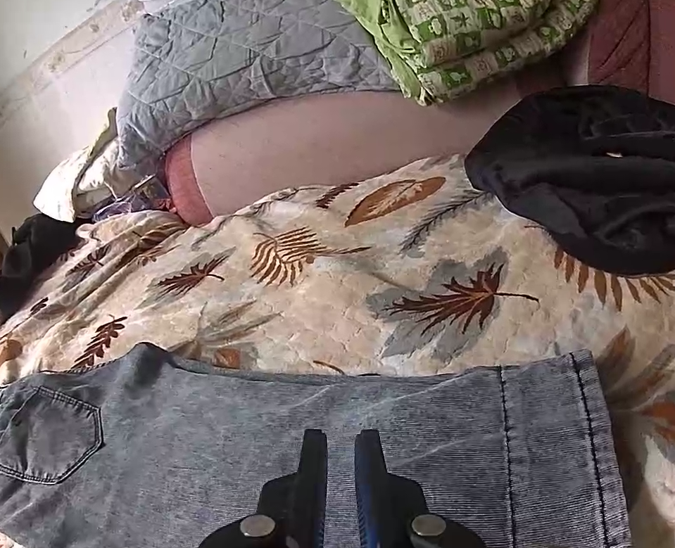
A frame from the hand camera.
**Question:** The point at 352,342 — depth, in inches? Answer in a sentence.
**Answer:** It's about 14.9 inches away.

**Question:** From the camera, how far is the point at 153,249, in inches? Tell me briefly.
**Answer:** About 30.5 inches from the camera.

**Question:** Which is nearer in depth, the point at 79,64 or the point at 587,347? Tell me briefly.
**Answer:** The point at 587,347, it seems.

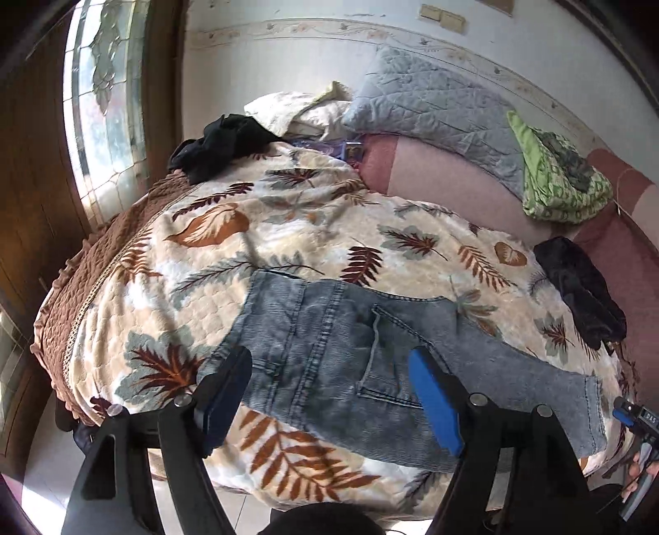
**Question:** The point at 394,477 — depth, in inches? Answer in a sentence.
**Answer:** It's about 7.8 inches away.

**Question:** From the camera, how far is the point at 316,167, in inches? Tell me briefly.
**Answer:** About 25.7 inches from the camera.

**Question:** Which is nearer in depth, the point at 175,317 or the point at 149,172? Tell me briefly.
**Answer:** The point at 175,317, it seems.

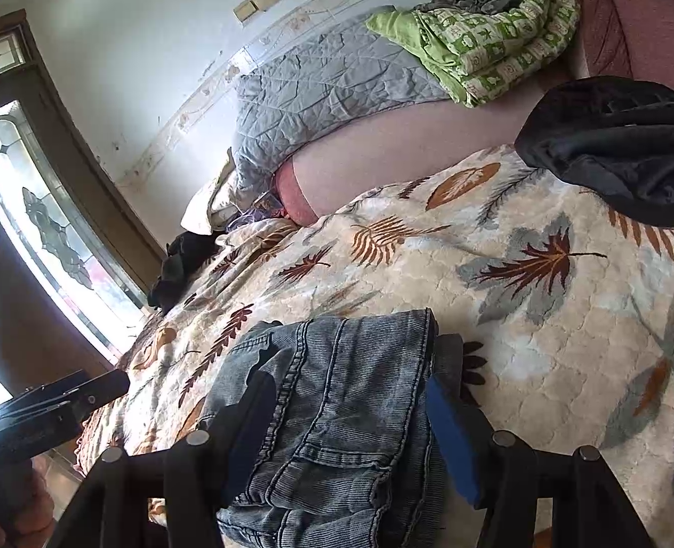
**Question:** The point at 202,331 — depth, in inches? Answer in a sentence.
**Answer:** It's about 21.4 inches away.

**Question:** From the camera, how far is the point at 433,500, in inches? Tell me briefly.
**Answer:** About 5.2 inches from the camera.

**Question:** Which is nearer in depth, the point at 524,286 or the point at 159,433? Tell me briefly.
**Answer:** The point at 524,286, it seems.

